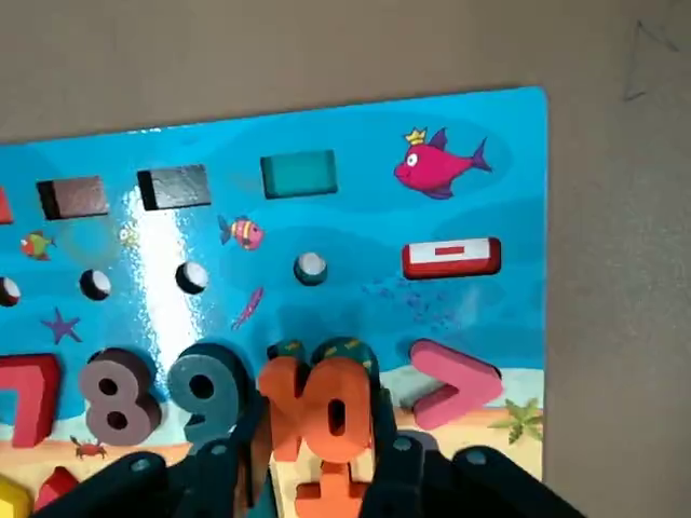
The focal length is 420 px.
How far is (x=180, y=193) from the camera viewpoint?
153 millimetres

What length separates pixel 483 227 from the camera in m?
0.144

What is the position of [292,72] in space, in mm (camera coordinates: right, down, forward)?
(-18, -63, 140)

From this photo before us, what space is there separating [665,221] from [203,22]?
6.70 inches

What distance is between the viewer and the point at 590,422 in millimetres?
162

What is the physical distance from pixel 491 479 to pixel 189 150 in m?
0.135

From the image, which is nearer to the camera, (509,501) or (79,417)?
(509,501)

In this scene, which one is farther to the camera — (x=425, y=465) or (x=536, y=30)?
(x=536, y=30)

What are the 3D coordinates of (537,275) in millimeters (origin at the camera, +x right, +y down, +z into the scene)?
(67, 5, 146)

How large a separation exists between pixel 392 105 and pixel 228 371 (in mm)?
112

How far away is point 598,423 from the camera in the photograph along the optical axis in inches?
6.39

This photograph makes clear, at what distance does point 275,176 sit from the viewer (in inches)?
5.79

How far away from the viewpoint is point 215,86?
0.470 ft

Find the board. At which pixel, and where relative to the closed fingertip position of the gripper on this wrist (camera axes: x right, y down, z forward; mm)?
(323, 130), offset (1, -99, -15)

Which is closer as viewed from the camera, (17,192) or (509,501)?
(509,501)

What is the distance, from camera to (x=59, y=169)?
15.1 cm

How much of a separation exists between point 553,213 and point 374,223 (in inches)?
2.44

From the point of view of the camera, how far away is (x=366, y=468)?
0.171 m
